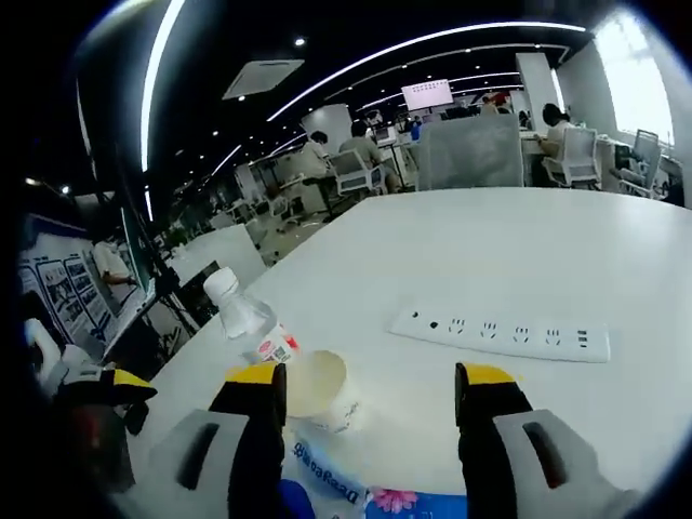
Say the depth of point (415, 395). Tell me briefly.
Looking through the camera, point (415, 395) is about 18.4 cm away.
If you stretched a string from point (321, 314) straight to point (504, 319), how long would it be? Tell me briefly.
Point (321, 314) and point (504, 319) sit about 22.3 cm from each other.
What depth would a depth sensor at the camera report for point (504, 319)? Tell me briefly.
The z-distance from the camera to point (504, 319) is 21.2 cm.
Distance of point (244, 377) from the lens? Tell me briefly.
From the lens, point (244, 377) is about 8.3 cm away.
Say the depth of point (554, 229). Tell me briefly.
The distance from the camera to point (554, 229) is 28.5 cm.
